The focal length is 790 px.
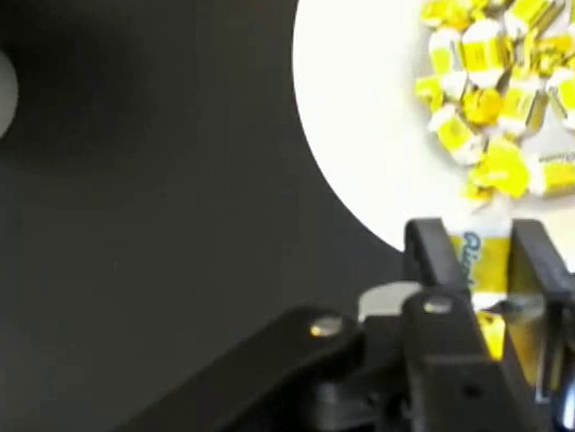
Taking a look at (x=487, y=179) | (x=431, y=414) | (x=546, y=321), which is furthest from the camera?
(x=487, y=179)

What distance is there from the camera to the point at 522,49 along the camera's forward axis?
1.018 ft

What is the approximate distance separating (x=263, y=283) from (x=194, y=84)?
0.111m

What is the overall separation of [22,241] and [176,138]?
4.94 inches

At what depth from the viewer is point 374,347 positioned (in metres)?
0.125

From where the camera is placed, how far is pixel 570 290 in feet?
0.430

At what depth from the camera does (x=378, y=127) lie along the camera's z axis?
316 mm

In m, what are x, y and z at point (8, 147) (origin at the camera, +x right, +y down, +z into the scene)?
(-0.167, -0.041, 0.487)

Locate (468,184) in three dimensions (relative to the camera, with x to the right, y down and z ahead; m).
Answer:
(0.075, -0.013, 0.322)

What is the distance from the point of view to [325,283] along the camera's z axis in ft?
1.229

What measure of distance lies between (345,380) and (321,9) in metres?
0.204

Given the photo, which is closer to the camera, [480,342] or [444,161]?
[480,342]

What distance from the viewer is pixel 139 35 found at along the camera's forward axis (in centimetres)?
43.8

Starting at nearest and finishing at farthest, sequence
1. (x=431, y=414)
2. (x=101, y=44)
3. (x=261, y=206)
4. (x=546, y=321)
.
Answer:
1. (x=431, y=414)
2. (x=546, y=321)
3. (x=261, y=206)
4. (x=101, y=44)

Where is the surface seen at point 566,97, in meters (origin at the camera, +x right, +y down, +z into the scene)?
(0.108, -0.046, 0.299)

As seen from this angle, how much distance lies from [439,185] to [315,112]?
2.56 inches

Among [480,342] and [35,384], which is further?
[35,384]

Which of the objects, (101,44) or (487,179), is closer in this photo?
(487,179)

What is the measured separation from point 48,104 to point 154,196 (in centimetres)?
9.7

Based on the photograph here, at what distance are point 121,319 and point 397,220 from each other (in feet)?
0.678

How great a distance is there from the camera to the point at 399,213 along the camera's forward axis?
290 millimetres

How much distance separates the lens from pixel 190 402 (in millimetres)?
104

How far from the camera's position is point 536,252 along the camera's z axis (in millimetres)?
147
